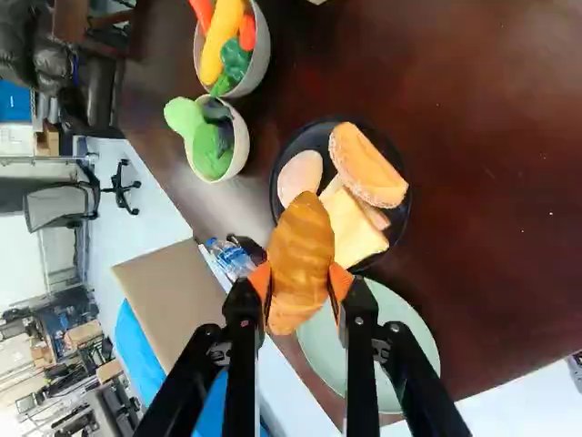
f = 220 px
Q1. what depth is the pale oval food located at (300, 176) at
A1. ~353 millimeters

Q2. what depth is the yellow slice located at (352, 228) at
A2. ~332 millimeters

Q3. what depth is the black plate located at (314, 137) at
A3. ~372 millimeters

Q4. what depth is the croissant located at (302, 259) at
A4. ~167 millimeters

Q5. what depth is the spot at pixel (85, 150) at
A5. ~3112 millimeters

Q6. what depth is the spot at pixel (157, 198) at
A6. ~2243 millimeters

